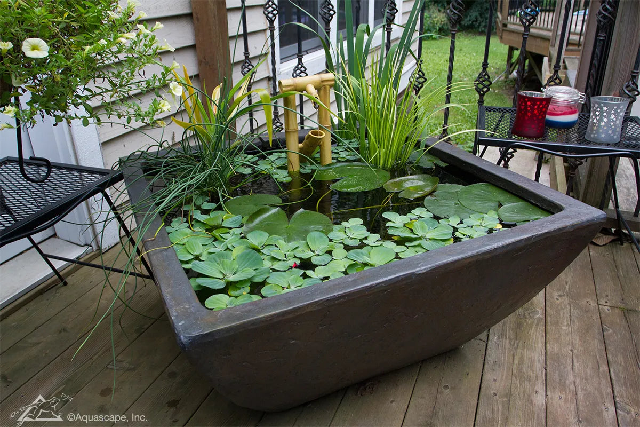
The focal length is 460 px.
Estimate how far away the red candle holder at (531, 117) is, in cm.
138.4
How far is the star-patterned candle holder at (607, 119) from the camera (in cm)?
135.6
